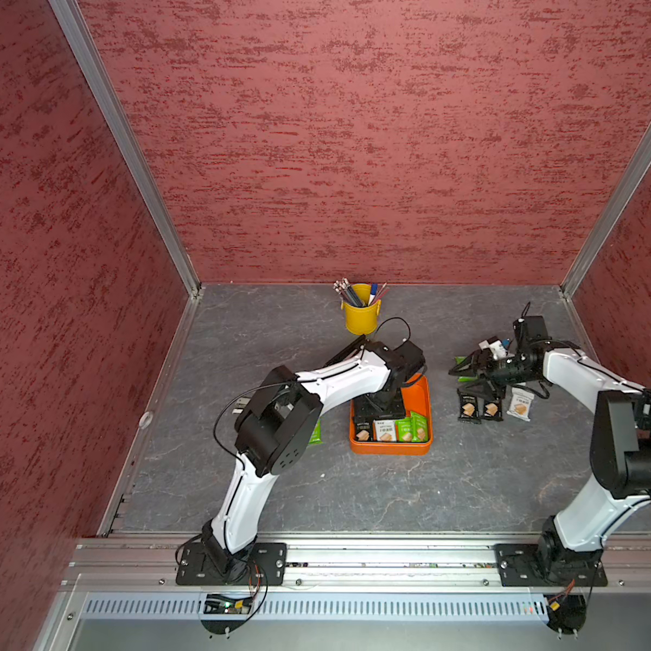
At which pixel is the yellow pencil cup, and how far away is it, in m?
(361, 319), 1.074 m
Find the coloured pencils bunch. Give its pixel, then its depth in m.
(342, 287), 0.991 m
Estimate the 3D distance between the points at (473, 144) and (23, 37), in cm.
86.0
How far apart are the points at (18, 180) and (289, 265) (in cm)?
67.0
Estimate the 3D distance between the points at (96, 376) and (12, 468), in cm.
23.6
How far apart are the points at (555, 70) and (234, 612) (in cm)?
122.7
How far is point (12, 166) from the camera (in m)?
0.625
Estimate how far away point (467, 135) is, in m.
0.900
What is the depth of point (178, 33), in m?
0.750
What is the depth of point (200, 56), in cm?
77.9
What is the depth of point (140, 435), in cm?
97.2
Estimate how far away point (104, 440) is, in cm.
85.3
